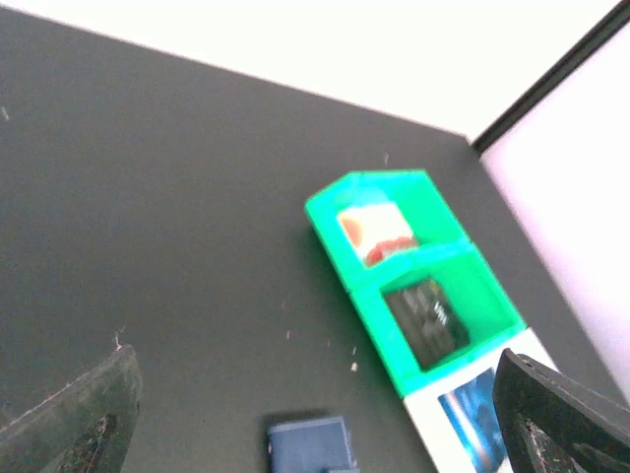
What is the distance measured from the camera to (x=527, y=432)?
0.082m

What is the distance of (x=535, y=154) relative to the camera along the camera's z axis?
0.826 m

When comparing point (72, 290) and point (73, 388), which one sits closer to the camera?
point (73, 388)

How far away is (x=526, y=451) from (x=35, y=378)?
0.320m

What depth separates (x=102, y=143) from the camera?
16.32 inches

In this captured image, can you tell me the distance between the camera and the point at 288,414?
0.348 m

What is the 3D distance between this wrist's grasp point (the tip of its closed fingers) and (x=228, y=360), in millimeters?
277

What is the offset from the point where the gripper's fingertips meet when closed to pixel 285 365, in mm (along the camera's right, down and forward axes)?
(-29, 88, 277)

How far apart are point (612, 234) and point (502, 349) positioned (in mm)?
464

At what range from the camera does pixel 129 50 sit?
20.24 inches

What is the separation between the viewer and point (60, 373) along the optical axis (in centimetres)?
28.5

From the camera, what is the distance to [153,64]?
1.706 feet

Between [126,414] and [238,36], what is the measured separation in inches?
23.71

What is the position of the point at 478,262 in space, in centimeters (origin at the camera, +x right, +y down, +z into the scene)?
(20.4, 2.9, 48.1)

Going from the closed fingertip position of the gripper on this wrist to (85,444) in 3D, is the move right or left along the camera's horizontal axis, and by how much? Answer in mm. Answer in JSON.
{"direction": "left", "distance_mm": 49}

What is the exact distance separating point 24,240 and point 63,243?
28 millimetres

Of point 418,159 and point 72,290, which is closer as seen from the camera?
point 72,290

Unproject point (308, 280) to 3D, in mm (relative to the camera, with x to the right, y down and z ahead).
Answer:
(-8, 46, 442)

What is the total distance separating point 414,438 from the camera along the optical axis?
39.4 cm

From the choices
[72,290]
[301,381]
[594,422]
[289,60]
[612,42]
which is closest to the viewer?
[594,422]

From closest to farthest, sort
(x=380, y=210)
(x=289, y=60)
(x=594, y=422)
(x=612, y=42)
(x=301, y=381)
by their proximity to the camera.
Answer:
(x=594, y=422), (x=301, y=381), (x=380, y=210), (x=289, y=60), (x=612, y=42)

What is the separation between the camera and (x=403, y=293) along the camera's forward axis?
18.71 inches

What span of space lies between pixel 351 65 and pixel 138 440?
2.057 ft

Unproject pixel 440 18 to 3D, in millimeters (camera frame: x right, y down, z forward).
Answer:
(207, -366, 633)

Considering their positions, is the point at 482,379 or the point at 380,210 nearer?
the point at 482,379

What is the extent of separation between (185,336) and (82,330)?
0.081m

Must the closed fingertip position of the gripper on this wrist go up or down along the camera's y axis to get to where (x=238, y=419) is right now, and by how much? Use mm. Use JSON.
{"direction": "down", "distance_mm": 120}
